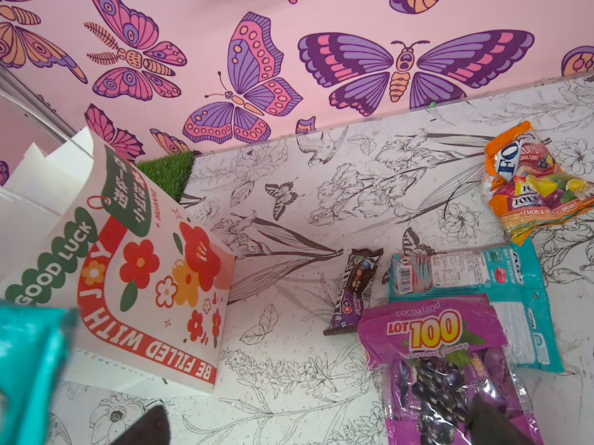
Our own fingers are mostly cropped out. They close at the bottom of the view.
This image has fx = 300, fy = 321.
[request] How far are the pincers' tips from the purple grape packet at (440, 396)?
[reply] 8.1 in
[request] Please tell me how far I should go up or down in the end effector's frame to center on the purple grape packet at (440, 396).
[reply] down: 5.2 in
